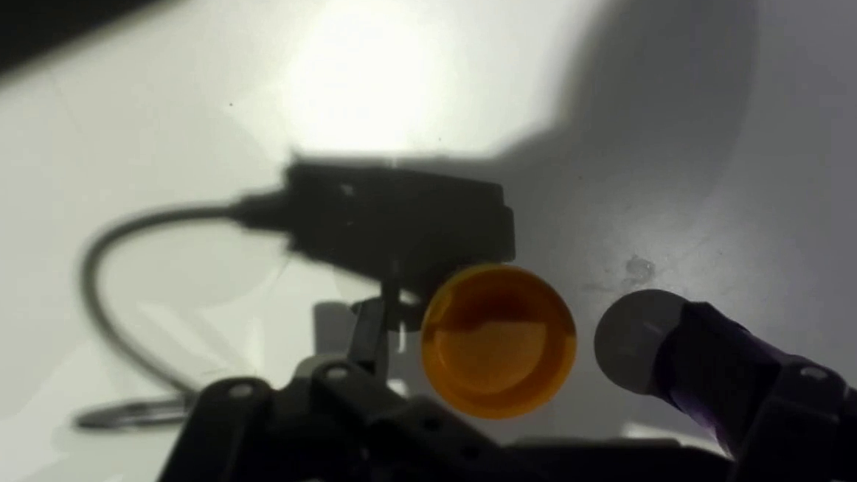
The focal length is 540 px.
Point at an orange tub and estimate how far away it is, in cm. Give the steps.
Position in the image: (498, 345)
Edge pixels: (420, 341), (576, 341)
Size in the image = 576 - 420 = 156 px
Physical size ≈ 5.2 cm
Depth = focal length · physical size / size in the image = 540 · 5.2 / 156 = 18.0 cm
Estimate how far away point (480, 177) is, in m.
0.219
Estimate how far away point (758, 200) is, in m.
0.227
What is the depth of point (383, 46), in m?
0.207
